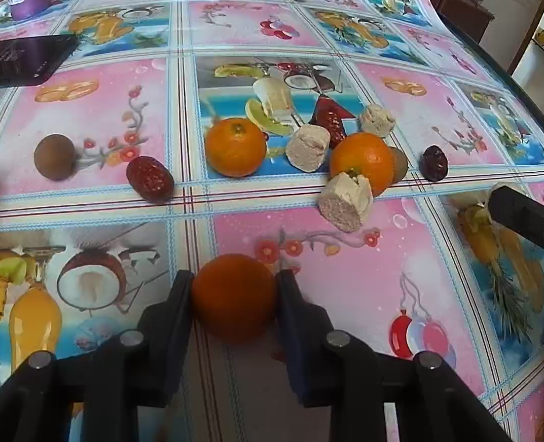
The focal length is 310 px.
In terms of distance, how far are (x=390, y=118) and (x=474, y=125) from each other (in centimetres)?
13.9

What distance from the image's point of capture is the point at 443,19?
456mm

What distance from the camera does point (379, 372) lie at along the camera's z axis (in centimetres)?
6.8

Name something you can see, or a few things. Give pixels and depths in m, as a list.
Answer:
- orange (234, 297): 0.099 m
- round brown fruit (55, 156): 0.130 m
- dark tablet (7, 67): 0.172 m

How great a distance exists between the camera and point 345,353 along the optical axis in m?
0.08

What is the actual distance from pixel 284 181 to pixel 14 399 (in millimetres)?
154

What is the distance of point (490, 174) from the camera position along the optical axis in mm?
216

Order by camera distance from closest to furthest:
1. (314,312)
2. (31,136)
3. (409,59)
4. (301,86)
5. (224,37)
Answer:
1. (314,312)
2. (31,136)
3. (301,86)
4. (224,37)
5. (409,59)

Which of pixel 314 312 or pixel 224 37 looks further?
pixel 224 37

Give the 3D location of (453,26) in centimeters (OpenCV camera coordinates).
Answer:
(37.2, -36.4, 44.5)

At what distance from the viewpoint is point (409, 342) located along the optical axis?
131 millimetres

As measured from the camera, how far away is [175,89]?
0.641 feet

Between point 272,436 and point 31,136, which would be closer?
point 272,436

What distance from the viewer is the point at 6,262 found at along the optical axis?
11.1 centimetres

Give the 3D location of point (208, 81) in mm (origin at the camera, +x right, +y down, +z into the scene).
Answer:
(-44, -101, 205)

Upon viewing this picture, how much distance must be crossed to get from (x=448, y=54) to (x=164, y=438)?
1.655 feet

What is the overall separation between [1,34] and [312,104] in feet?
1.29

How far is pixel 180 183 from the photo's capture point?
0.16 metres
